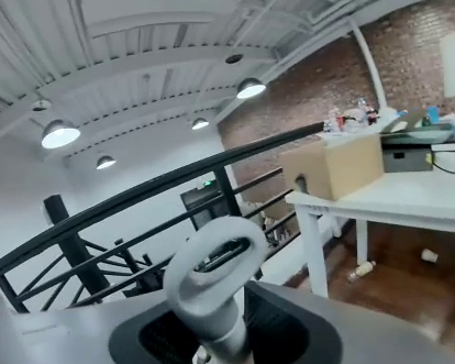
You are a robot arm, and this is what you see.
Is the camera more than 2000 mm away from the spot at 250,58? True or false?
true
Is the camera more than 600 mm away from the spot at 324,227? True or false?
true
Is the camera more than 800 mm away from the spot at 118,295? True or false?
true
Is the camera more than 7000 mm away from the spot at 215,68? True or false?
false
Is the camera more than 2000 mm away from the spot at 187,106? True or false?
true
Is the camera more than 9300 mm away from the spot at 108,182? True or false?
false
